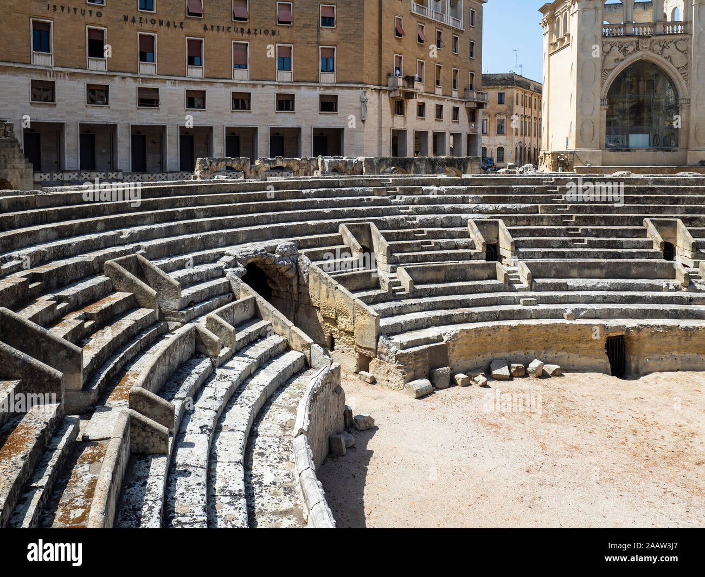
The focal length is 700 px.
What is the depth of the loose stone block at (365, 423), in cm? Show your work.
Endpoints: (353, 422), (374, 422)
Real span ≈ 36.6 cm
Span in the image = 374 − 353 = 21 px
Distance = focal length × real span / span in the image = 700 × 36.6 / 21 = 1220.0 cm
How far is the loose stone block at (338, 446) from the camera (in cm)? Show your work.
Endpoints: (337, 434), (337, 456)
Real span ≈ 35.6 cm
Span in the image = 456 − 434 = 22 px
Distance = focal length × real span / span in the image = 700 × 35.6 / 22 = 1132.7 cm
